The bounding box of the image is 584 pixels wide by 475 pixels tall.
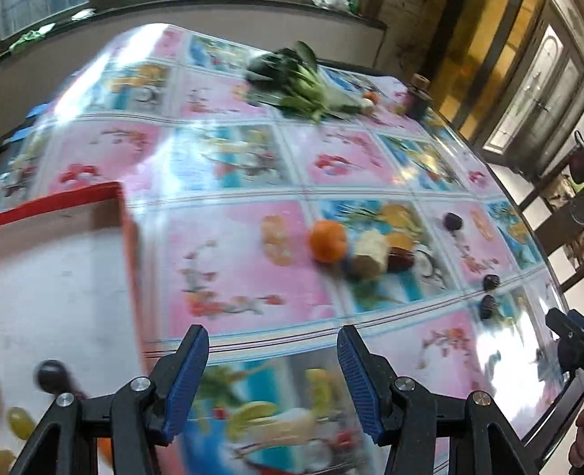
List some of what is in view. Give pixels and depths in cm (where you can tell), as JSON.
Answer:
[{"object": "dark round fruit", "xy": [51, 374], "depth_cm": 11.1}, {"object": "green grape", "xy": [20, 421]}, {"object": "patterned tablecloth", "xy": [231, 269], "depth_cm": 21.9}]

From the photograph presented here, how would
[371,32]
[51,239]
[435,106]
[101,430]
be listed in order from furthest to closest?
1. [435,106]
2. [371,32]
3. [51,239]
4. [101,430]

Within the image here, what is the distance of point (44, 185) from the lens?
20.8 centimetres

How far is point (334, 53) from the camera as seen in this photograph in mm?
1183

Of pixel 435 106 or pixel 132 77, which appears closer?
pixel 132 77

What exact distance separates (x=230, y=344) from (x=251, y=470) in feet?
0.305

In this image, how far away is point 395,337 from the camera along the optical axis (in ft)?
0.690

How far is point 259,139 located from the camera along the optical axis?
1.084 feet

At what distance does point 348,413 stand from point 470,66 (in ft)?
5.175

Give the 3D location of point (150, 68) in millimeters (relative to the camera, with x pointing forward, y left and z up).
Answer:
(332, 214, 272)

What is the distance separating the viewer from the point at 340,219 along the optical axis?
27.6cm

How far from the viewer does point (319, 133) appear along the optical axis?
1.206ft

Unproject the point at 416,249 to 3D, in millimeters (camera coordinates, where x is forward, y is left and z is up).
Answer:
(276, -135, -11)

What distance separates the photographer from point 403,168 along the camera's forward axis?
36.3 centimetres

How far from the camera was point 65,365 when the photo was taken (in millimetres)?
134

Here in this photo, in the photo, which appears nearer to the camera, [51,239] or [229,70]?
[51,239]

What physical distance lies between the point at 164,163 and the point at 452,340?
0.352 m

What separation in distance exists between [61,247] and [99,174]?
9.9cm
